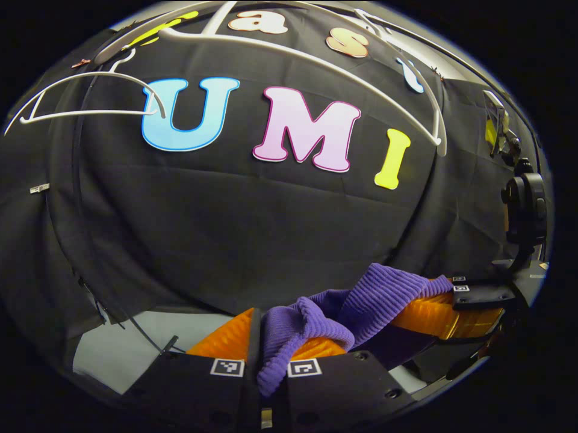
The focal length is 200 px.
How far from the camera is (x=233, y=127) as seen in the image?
473mm

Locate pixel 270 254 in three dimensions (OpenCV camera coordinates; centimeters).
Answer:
(-6.4, 14.9, 65.4)

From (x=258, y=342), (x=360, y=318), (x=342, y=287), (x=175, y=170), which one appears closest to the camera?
(x=258, y=342)

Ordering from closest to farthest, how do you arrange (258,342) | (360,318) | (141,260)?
(258,342)
(360,318)
(141,260)

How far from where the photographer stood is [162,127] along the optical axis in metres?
0.403

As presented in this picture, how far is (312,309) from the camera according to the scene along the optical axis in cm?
11.2

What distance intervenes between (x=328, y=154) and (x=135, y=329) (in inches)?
51.21

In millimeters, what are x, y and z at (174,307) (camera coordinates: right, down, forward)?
(-539, 503, 711)

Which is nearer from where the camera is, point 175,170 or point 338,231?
point 175,170

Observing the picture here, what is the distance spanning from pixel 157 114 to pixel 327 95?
1.741ft

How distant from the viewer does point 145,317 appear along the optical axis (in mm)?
669

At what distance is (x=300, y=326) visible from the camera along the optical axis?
97 mm

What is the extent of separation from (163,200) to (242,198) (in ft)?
0.815

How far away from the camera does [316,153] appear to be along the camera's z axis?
1.821 ft

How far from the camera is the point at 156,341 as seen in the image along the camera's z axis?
57.3 centimetres

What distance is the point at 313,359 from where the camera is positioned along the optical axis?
67 millimetres

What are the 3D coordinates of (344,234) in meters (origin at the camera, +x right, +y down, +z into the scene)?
(0.208, 0.074, 0.691)

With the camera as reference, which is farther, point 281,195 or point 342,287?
point 342,287

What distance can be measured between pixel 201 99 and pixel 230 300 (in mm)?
860

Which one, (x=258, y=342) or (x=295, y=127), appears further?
(x=295, y=127)

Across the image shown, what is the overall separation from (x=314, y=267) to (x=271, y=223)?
28.2 cm

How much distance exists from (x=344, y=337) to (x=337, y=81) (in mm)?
742

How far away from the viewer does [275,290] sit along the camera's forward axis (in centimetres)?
73.7
